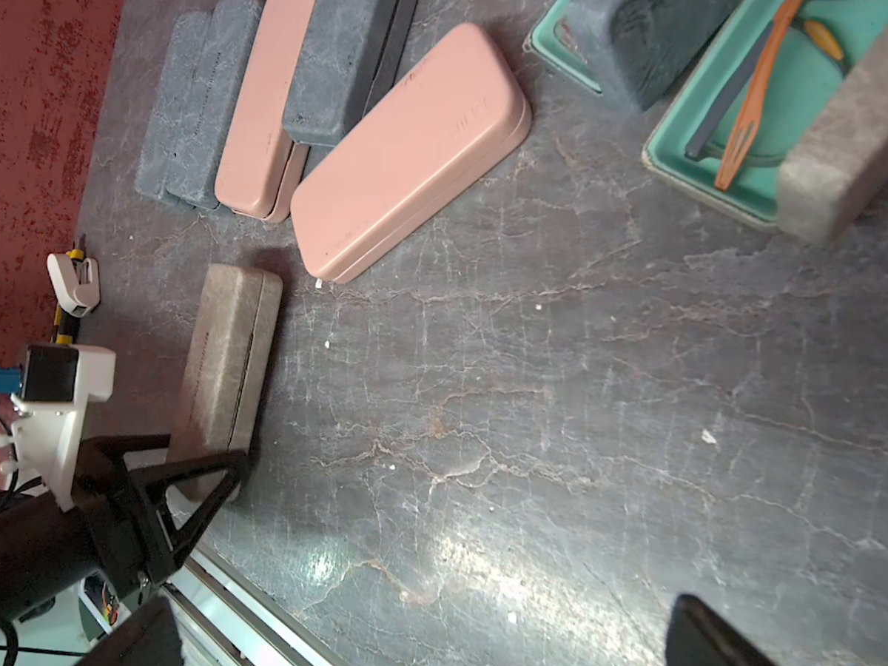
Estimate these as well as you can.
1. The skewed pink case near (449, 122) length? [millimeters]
163 millimeters
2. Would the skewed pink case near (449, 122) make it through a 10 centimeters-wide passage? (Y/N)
Y
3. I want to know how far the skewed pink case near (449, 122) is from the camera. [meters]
0.276 meters
